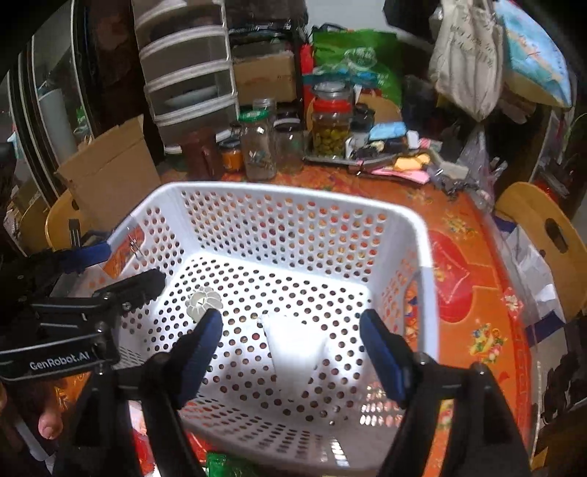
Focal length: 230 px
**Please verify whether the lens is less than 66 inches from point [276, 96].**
yes

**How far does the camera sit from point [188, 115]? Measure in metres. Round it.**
0.43 metres

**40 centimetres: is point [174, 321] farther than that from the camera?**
no

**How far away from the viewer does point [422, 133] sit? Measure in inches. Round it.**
31 inches

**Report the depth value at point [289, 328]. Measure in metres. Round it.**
0.24 metres

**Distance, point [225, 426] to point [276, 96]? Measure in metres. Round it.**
0.98 metres

